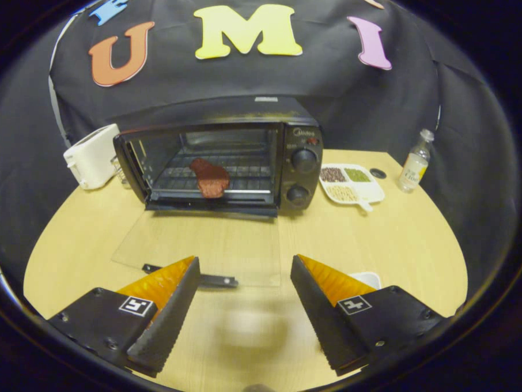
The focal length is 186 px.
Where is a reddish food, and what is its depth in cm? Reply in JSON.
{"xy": [210, 179], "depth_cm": 34.0}
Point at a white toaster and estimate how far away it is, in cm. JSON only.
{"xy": [91, 156], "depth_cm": 38.9}
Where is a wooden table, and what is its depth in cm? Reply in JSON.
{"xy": [391, 247], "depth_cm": 25.2}
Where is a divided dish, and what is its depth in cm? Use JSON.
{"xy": [350, 183], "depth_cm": 39.8}
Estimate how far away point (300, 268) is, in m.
0.122
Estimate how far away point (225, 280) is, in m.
0.212
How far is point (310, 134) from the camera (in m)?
0.230
